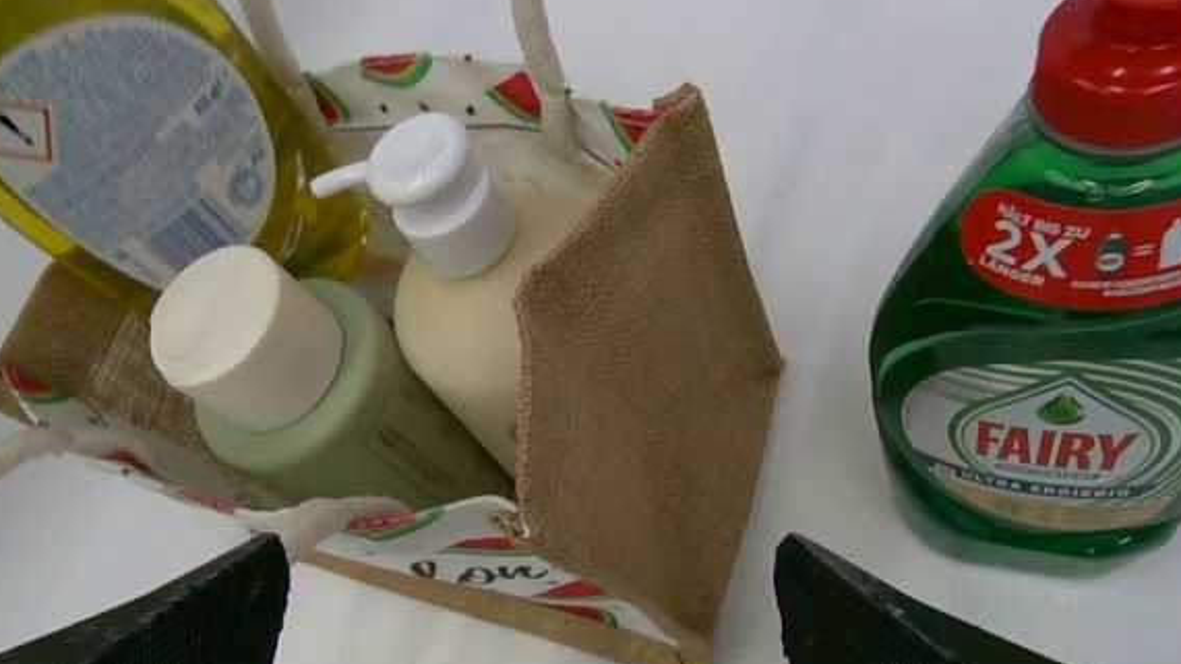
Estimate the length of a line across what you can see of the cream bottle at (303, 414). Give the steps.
Actual size: about 6.5 cm
Edges: (236, 468), (395, 342)
Size in the image = sqrt((395 - 236)^2 + (468 - 342)^2) = 203 px
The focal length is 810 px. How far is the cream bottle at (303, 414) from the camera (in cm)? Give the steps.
Depth = focal length * actual size / size in the image = 810 * 6.5 / 203 = 25.9 cm
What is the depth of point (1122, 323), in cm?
15.7
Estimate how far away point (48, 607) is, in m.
0.417
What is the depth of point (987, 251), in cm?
16.0
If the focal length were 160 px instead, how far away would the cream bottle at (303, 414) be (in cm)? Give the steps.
Depth = focal length * actual size / size in the image = 160 * 6.5 / 203 = 5.1 cm
